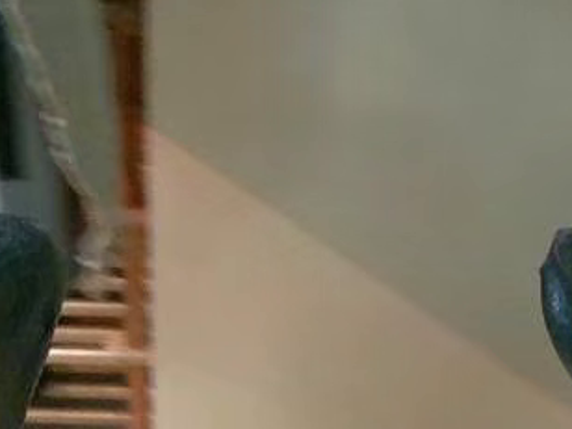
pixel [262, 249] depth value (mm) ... 688
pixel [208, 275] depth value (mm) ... 699
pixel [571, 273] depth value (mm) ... 96
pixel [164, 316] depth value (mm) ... 725
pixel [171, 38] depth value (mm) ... 566
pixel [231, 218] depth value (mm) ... 666
